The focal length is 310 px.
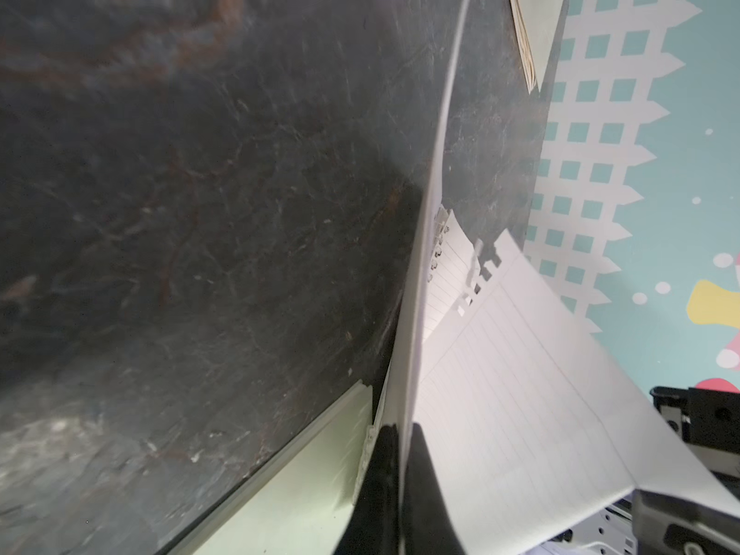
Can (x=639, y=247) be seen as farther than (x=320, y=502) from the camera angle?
Yes

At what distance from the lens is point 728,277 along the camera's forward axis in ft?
1.422

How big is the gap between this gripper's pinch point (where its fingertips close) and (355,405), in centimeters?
11.8

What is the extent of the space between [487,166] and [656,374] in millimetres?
536

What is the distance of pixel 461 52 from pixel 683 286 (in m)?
0.549

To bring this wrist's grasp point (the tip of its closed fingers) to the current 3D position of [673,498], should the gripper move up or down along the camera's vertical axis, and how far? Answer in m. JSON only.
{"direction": "down", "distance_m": 0.028}

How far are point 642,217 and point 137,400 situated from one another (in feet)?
2.186

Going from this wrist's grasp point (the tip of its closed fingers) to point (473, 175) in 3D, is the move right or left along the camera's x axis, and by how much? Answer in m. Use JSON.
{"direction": "right", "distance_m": 0.089}

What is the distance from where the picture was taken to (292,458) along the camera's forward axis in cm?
16.8

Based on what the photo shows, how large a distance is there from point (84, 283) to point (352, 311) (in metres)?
0.117

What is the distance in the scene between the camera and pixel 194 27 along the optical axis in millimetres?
91

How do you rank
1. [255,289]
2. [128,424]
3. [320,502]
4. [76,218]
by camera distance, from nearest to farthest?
[76,218], [128,424], [255,289], [320,502]

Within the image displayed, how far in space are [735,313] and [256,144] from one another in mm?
700

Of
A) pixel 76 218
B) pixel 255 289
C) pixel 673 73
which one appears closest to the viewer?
pixel 76 218

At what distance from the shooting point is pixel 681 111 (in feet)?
1.380

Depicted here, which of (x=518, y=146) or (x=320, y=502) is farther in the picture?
(x=518, y=146)

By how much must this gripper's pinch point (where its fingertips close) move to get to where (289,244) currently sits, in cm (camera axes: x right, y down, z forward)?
(-4.2, -6.1, 4.1)

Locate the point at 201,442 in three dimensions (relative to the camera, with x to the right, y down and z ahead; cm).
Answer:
(-6.4, 6.0, 12.7)

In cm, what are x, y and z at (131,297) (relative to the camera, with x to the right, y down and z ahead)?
(-6.9, 0.5, 9.7)

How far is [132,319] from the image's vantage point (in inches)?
3.89

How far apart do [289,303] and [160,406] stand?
56mm

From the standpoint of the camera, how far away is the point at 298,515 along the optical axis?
186mm

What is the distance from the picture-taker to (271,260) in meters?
0.132

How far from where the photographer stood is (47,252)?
0.081m

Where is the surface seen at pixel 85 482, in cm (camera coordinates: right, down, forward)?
(-8.3, 5.6, 10.0)

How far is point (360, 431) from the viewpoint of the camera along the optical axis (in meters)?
0.223

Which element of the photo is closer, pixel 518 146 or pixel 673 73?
pixel 518 146
